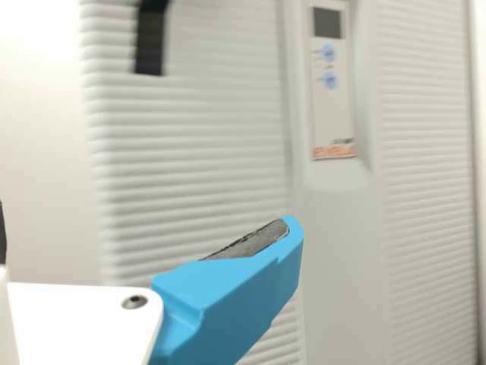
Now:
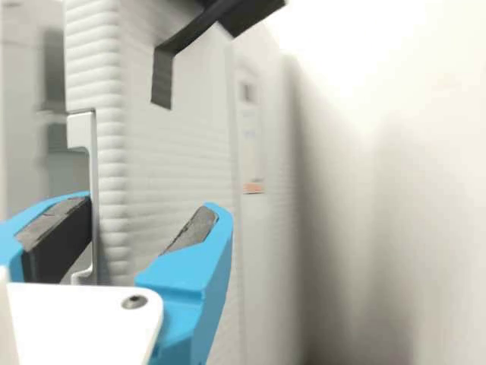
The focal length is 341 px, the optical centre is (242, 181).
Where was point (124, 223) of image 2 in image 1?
moved
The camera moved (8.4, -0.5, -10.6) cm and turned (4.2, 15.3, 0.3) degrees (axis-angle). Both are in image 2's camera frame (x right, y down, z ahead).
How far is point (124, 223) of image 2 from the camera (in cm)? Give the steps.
Match in image 1: it moved, so can't triangulate
Depth: about 10.9 cm
